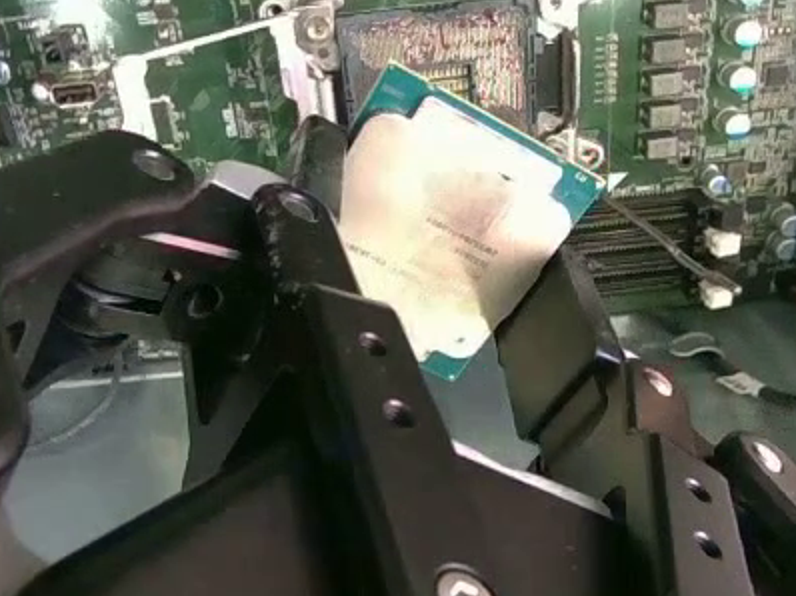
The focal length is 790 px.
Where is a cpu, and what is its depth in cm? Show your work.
Pixel: (457, 217)
Edges: (351, 143), (529, 286)
Size in the image = √((529 - 351)² + (286 - 143)²) = 228 px
Actual size ≈ 4.3 cm
Depth = focal length × actual size / size in the image = 790 × 4.3 / 228 = 14.9 cm
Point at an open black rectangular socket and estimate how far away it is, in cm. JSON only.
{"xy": [445, 51], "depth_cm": 24.0}
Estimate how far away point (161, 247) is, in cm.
10.1
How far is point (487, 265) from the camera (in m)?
0.146
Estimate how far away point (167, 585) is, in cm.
6.0
